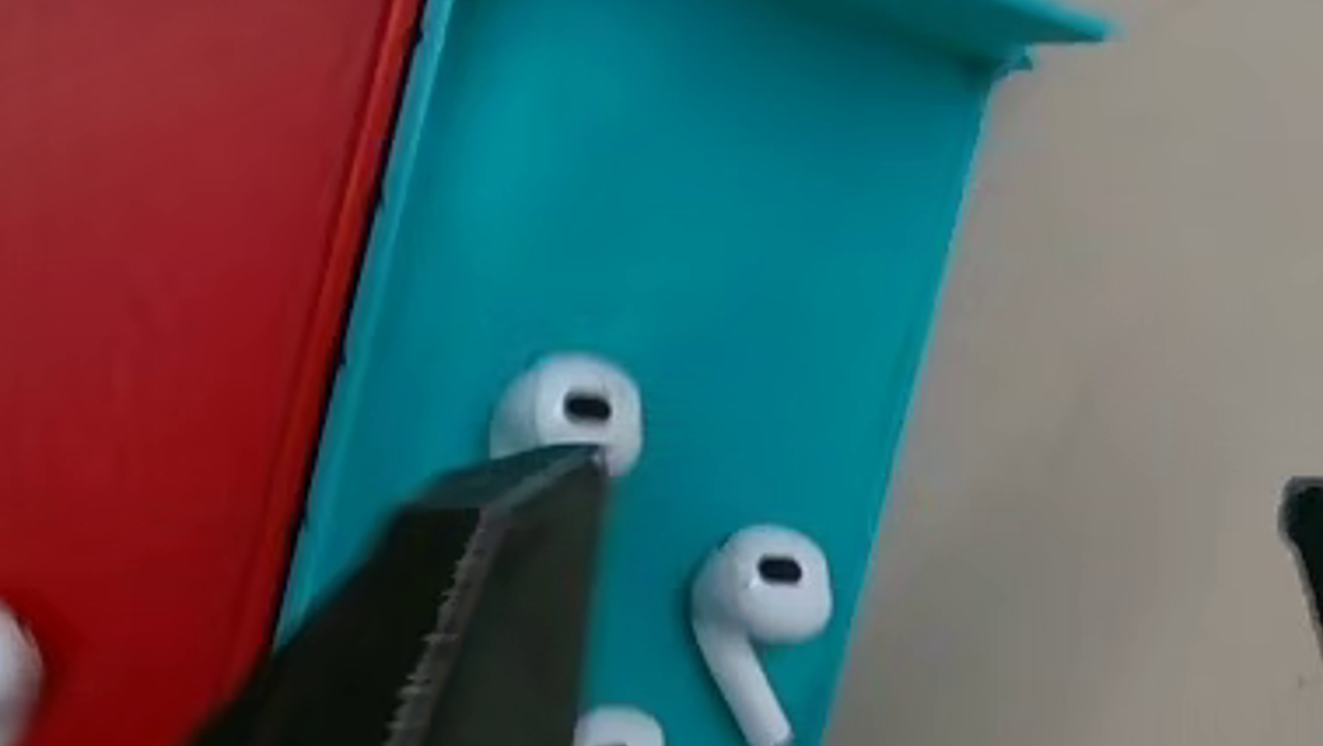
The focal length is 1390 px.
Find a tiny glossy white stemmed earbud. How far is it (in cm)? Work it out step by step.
Location: (764, 586)
Opposite edges: (728, 703), (784, 530)
Size in the image = sqrt((784 - 728)**2 + (703 - 530)**2) = 182 px
Real size ~ 2.4 cm
Distance = focal length * real size / size in the image = 1390 * 2.4 / 182 = 18.3 cm
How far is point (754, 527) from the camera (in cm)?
17.6
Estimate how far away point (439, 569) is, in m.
0.075
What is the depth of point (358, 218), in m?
0.150
